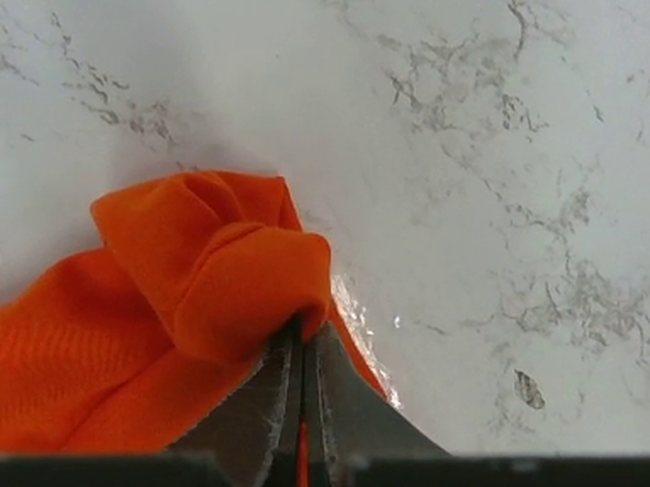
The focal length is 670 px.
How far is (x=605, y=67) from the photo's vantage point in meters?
0.173

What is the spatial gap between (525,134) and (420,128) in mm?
28

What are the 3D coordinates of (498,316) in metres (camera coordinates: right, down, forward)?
(0.045, 0.019, 0.174)

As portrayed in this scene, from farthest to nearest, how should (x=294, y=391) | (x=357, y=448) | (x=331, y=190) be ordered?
1. (x=331, y=190)
2. (x=294, y=391)
3. (x=357, y=448)

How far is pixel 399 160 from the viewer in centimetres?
16.6

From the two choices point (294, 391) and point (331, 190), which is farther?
point (331, 190)

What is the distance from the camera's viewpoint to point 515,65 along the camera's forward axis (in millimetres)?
169

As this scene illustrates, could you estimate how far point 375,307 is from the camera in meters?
0.168

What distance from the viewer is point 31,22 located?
149 mm

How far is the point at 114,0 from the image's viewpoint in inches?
5.95

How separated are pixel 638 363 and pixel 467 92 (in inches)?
3.46

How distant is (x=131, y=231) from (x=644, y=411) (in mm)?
144

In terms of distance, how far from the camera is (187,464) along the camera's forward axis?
1.33 inches

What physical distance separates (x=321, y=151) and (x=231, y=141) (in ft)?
0.072

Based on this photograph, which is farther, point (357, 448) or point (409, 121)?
point (409, 121)

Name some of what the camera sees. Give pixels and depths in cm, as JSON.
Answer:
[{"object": "shirt", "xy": [216, 274], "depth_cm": 13.9}]

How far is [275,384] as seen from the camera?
10.3cm

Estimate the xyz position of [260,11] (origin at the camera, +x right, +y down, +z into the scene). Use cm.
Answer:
(-1.5, -5.5, 15.7)
